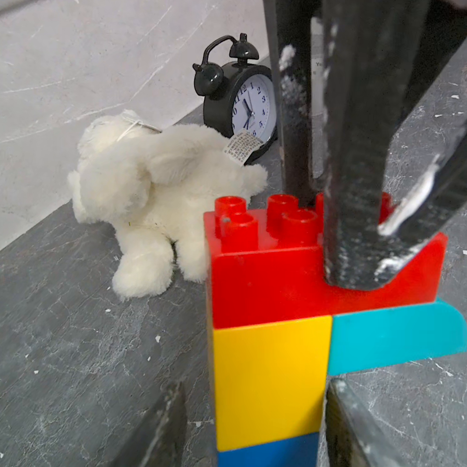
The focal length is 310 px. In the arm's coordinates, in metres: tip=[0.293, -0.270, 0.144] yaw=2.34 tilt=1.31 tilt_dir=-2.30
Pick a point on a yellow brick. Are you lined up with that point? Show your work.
Yellow brick: pixel (268, 378)
Spot straight below the gripper: (254, 401)
Gap right in the image ≈ 0.009 m
Gap up in the image ≈ -0.003 m
Image right, in the arm's axes = (cos(yaw), sin(yaw)) = (cos(2.34), sin(2.34)) = (-0.696, 0.718)
Image up, in the arm's axes = (-sin(yaw), cos(yaw)) = (-0.718, -0.696)
Move = gap right × image right + gap up × image up = 0.009 × (-0.696, 0.718) + (-0.003) × (-0.718, -0.696) = (-0.004, 0.009) m
New position = tip + move = (0.293, -0.270) + (-0.004, 0.009) = (0.289, -0.261) m
Distance to move = √((-0.004)² + 0.009²) = 0.010 m
Lined up (within 0.02 m)? 0.010 < 0.02, so yes
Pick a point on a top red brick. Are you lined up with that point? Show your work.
Top red brick: pixel (268, 278)
Spot straight below the gripper: (254, 401)
Gap right in the image ≈ 0.015 m
Gap up in the image ≈ 0.009 m
Image right, in the arm's axes = (cos(yaw), sin(yaw)) = (cos(2.34), sin(2.34)) = (-0.696, 0.718)
Image up, in the arm's axes = (-sin(yaw), cos(yaw)) = (-0.718, -0.696)
Move = gap right × image right + gap up × image up = 0.015 × (-0.696, 0.718) + 0.009 × (-0.718, -0.696) = (-0.017, 0.005) m
New position = tip + move = (0.293, -0.270) + (-0.017, 0.005) = (0.276, -0.265) m
Distance to move = √((-0.017)² + 0.005²) = 0.018 m
Lined up (within 0.02 m)? 0.018 < 0.02, so yes
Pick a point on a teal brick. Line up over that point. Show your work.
Teal brick: pixel (394, 338)
Spot straight below the gripper: (254, 401)
Gap right in the image ≈ 0.042 m
Gap up in the image ≈ 0.006 m
Image right, in the arm's axes = (cos(yaw), sin(yaw)) = (cos(2.34), sin(2.34)) = (-0.696, 0.718)
Image up, in the arm's axes = (-sin(yaw), cos(yaw)) = (-0.718, -0.696)
Move = gap right × image right + gap up × image up = 0.042 × (-0.696, 0.718) + 0.006 × (-0.718, -0.696) = (-0.034, 0.026) m
New position = tip + move = (0.293, -0.270) + (-0.034, 0.026) = (0.259, -0.244) m
Distance to move = √((-0.034)² + 0.026²) = 0.043 m
Already lined up (within 0.02 m)? 0.043 ≥ 0.02, so no
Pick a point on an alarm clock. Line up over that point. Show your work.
Alarm clock: pixel (240, 98)
Spot straight below the gripper: (254, 401)
Gap right in the image ≈ -0.026 m
Gap up in the image ≈ 0.324 m
Image right, in the arm's axes = (cos(yaw), sin(yaw)) = (cos(2.34), sin(2.34)) = (-0.696, 0.718)
Image up, in the arm's axes = (-sin(yaw), cos(yaw)) = (-0.718, -0.696)
Move = gap right × image right + gap up × image up = -0.026 × (-0.696, 0.718) + 0.324 × (-0.718, -0.696) = (-0.215, -0.244) m
New position = tip + move = (0.293, -0.270) + (-0.215, -0.244) = (0.078, -0.514) m
Distance to move = √((-0.215)² + (-0.244)²) = 0.325 m
Already lined up (within 0.02 m)? 0.325 ≥ 0.02, so no
